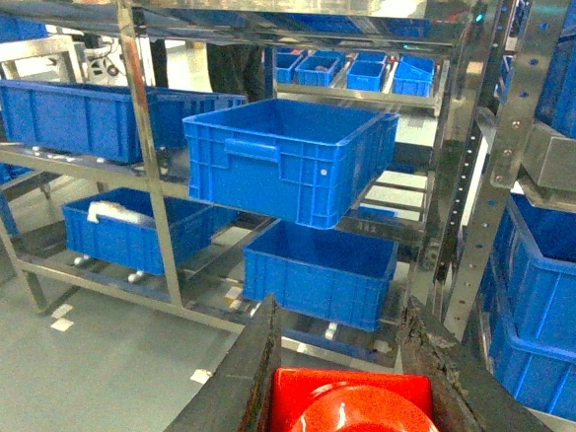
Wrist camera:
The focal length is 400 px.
closer to camera (the surface at <541, 179> vs the glossy red block @ <352, 408>): glossy red block @ <352, 408>
camera range to the steel shelf @ <138, 102> (centimetres): 88
deeper of the surface at <202, 159> and the surface at <72, 170>: surface at <72, 170>
depth at the surface at <194, 310> (centimetres): 116
measured depth of the surface at <50, 19> (centimetres): 117
the surface at <18, 127> depth (from camera) (centimetres): 115
